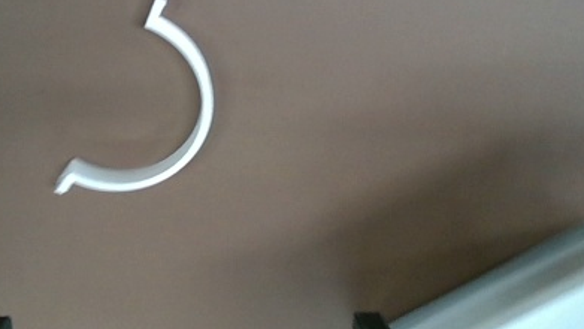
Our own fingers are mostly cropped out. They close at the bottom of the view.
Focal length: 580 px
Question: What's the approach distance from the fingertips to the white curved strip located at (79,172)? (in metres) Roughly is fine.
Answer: 0.35 m ahead.

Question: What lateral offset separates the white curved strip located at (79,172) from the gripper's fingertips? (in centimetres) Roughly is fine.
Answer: I'd say 12 cm left.

